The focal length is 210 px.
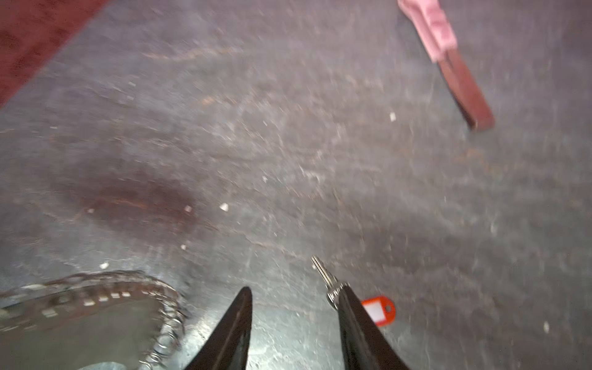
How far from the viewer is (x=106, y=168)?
0.304m

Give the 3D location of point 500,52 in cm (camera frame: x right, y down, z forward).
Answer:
(28.5, -16.2, 28.4)

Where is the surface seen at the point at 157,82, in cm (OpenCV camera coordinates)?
(-23.0, -15.5, 35.5)

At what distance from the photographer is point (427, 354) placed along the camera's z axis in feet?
0.603

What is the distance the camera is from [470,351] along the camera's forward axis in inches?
7.11

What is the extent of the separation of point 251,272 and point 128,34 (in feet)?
1.642

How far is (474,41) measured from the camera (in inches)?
11.67

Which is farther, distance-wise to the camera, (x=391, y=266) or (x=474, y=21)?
(x=474, y=21)

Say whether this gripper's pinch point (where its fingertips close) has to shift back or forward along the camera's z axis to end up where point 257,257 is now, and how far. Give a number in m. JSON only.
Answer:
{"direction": "forward", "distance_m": 0.138}

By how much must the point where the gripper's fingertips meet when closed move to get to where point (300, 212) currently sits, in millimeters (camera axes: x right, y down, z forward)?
(10, -14, 149)

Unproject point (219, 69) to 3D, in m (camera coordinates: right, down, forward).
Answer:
(-0.121, -0.170, 0.345)

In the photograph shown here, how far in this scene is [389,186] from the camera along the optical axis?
0.240 meters

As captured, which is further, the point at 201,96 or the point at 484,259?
the point at 201,96

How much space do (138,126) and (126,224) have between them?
0.482ft

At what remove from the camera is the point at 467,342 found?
0.183 meters

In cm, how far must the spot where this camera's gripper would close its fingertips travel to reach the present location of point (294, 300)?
13.5

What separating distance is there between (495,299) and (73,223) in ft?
1.611

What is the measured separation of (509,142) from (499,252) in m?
0.122

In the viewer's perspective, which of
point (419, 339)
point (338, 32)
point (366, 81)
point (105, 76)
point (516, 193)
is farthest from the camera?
point (105, 76)

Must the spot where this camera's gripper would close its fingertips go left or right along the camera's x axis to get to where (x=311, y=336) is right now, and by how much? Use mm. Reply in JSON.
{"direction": "right", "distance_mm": 19}

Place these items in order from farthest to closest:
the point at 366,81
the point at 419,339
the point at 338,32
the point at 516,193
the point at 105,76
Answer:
the point at 105,76
the point at 338,32
the point at 366,81
the point at 516,193
the point at 419,339

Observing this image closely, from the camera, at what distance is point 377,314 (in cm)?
19.7

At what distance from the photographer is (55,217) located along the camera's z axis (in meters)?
0.284

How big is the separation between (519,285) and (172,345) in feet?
1.114

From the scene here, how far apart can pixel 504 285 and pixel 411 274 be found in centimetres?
8.1

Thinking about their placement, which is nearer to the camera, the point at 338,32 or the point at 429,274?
the point at 429,274

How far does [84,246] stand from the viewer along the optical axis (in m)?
0.264
